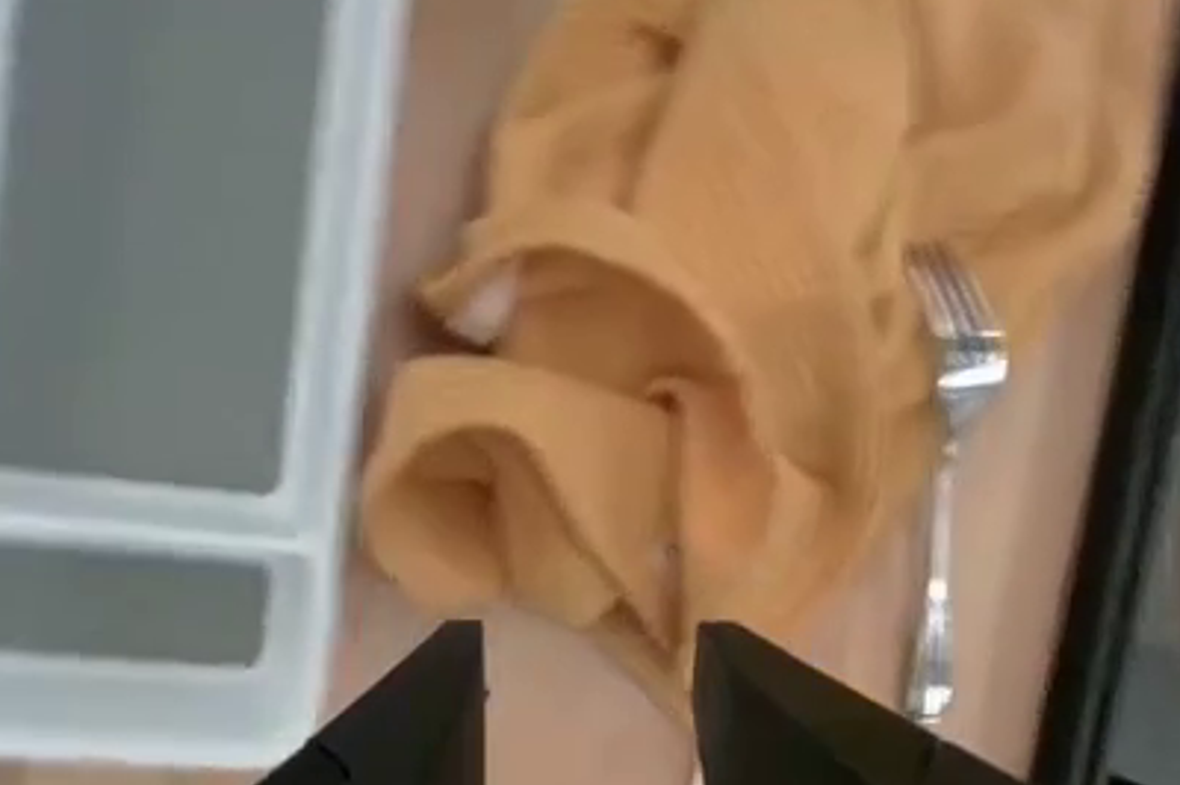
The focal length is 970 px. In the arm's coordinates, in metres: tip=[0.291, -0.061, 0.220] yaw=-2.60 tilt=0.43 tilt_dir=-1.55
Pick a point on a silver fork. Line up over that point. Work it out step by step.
Silver fork: pixel (972, 370)
Going straight down, the gripper lands at: (398, 582)
Offset right in the picture ≈ 0.215 m
Offset up in the picture ≈ 0.074 m
Picture right, in the arm's axes = (cos(yaw), sin(yaw)) = (cos(-2.60), sin(-2.60)) = (-0.857, -0.516)
Picture up, in the arm's axes = (-sin(yaw), cos(yaw)) = (0.516, -0.857)
Move = offset right × picture right + offset up × picture up = 0.215 × (-0.857, -0.516) + 0.074 × (0.516, -0.857) = (-0.146, -0.174) m
Target = tip + move = (0.291, -0.061) + (-0.146, -0.174) = (0.145, -0.235) m
Distance to move = √((-0.146)² + (-0.174)²) = 0.227 m
Lined up to begin with (within 0.02 m)? 0.227 ≥ 0.02, so no
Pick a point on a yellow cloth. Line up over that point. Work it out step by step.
Yellow cloth: pixel (644, 470)
Going straight down, the gripper lands at: (398, 582)
Offset right in the picture ≈ 0.073 m
Offset up in the picture ≈ 0.033 m
Picture right, in the arm's axes = (cos(yaw), sin(yaw)) = (cos(-2.60), sin(-2.60)) = (-0.857, -0.516)
Picture up, in the arm's axes = (-sin(yaw), cos(yaw)) = (0.516, -0.857)
Move = offset right × picture right + offset up × picture up = 0.073 × (-0.857, -0.516) + 0.033 × (0.516, -0.857) = (-0.046, -0.066) m
Target = tip + move = (0.291, -0.061) + (-0.046, -0.066) = (0.245, -0.127) m
Distance to move = √((-0.046)² + (-0.066)²) = 0.080 m
Lined up to begin with (within 0.02 m)? 0.080 ≥ 0.02, so no
